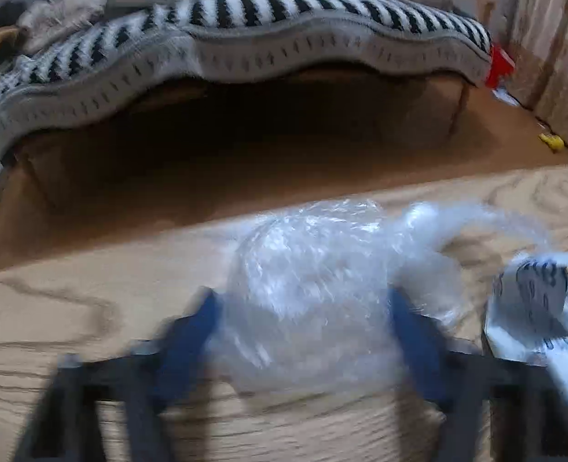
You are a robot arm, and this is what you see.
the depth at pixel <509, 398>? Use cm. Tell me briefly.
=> Approximately 4.9 cm.
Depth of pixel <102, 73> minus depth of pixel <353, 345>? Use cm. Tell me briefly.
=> About 34.1 cm further away.
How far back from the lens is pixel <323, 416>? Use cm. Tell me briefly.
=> It's roughly 9.6 cm from the lens.
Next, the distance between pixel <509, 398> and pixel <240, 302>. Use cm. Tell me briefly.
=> It's about 11.4 cm.
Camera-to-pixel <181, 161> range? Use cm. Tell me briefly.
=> About 86.6 cm.
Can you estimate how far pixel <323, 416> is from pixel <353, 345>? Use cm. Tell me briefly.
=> Around 3.4 cm, point to point.
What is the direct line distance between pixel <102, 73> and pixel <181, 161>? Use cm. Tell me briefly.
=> It comes to 43.3 cm.
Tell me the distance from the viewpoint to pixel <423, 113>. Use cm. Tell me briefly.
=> 110.1 cm from the camera.
